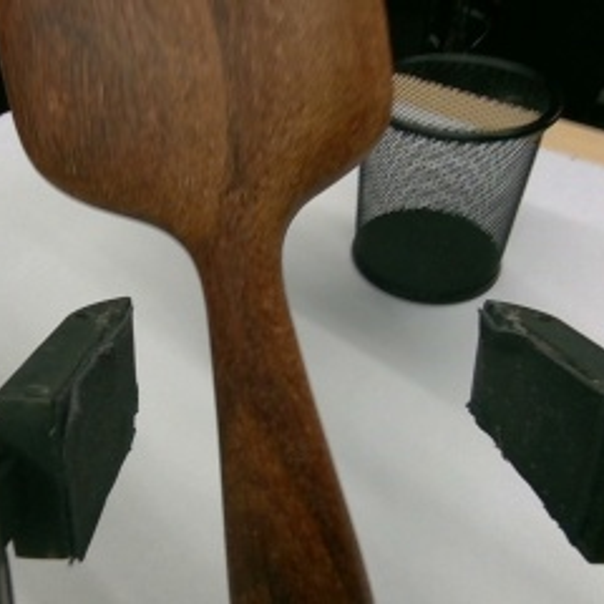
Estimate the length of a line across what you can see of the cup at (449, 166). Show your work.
Real size ≈ 12.3 cm
Edges: (404, 295), (489, 58)
Size in the image = sqrt((489 - 404)^2 + (295 - 58)^2) = 252 px
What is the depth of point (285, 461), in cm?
10.8
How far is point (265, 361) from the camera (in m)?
0.111
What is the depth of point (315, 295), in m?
0.294
